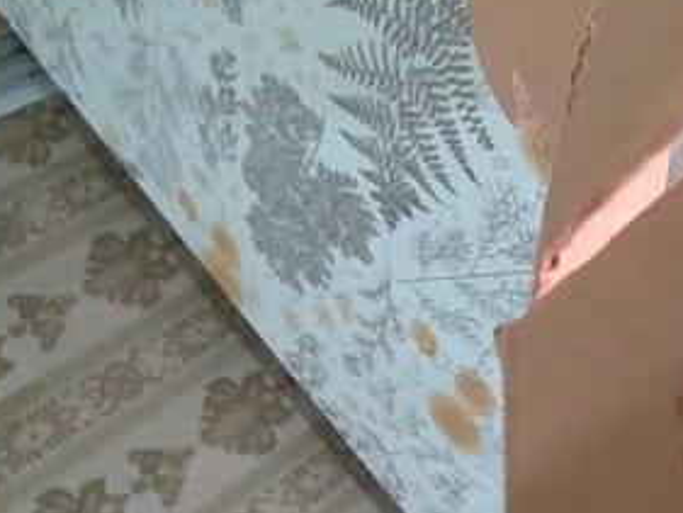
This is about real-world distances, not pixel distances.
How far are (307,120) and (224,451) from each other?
321mm

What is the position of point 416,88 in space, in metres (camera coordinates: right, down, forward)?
(0.032, -0.069, 0.399)

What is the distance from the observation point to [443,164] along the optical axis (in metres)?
0.408

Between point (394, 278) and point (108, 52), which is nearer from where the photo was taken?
point (394, 278)

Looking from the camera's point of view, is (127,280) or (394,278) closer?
(394,278)

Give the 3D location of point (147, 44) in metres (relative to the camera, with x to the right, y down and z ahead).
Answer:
(-0.107, -0.119, 0.577)

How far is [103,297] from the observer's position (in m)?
0.747

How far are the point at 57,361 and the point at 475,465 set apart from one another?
33.6 centimetres

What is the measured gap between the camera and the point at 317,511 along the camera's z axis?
2.325 ft

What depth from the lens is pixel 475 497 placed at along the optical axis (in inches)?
21.47

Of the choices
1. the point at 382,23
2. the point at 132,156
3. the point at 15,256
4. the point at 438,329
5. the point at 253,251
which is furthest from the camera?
the point at 15,256

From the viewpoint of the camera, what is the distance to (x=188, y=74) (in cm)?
55.4

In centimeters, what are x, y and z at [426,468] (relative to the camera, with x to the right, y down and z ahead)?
(5.2, 12.9, 57.4)

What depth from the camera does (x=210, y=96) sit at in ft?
1.794

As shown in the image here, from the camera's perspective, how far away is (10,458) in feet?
2.236

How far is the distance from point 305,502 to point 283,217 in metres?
0.257

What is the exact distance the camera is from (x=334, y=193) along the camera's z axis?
1.625 ft

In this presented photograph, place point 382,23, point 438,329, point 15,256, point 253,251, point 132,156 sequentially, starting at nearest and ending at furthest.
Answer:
point 382,23
point 438,329
point 253,251
point 132,156
point 15,256

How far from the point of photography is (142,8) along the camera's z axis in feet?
1.834

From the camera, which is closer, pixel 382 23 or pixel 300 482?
pixel 382 23

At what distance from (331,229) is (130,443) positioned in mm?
276

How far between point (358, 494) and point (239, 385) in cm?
12.2
